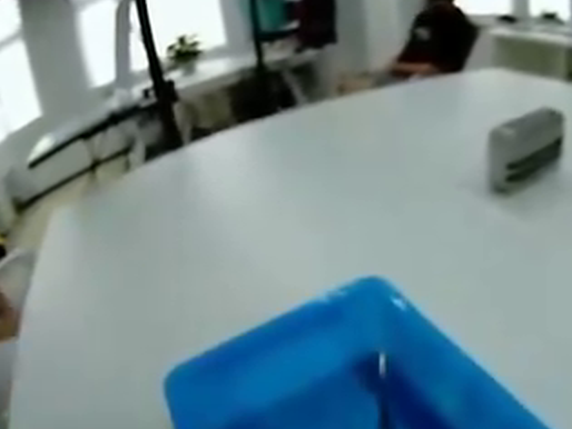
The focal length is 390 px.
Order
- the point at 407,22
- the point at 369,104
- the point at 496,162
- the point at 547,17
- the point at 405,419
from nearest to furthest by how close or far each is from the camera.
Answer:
the point at 405,419, the point at 496,162, the point at 369,104, the point at 407,22, the point at 547,17

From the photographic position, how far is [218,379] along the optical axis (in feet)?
0.581

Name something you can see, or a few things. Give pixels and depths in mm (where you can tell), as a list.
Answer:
- container (251, 399): 189 mm
- tweezers (382, 399)

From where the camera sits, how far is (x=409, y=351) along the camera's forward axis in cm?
17.1

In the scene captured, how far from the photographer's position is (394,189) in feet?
1.268

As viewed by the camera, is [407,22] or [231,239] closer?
[231,239]

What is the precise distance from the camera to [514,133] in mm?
308

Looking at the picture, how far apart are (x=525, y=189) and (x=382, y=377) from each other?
26.9cm

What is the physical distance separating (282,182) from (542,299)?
320 mm

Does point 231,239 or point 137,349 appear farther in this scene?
point 231,239

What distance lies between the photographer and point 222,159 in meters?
0.603

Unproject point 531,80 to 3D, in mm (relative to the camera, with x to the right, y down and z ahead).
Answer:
(581, -358, 777)

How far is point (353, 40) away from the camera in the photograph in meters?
3.891

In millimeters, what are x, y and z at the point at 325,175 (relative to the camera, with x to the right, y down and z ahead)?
(46, -46, 455)

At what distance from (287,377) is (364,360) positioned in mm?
46

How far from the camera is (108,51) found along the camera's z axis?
3.240 m

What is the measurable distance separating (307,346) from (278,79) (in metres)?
2.243

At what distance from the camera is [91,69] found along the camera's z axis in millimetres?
3236
